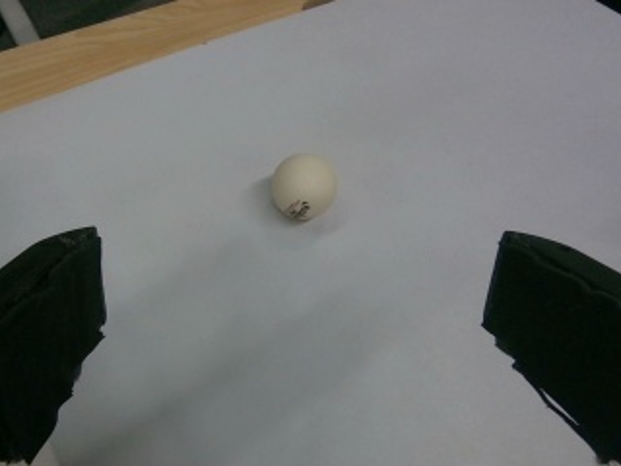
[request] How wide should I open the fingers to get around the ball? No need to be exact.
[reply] The width of the ball is 4 centimeters.
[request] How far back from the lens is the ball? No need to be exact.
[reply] By my estimate, the ball is 25 centimeters from the camera.
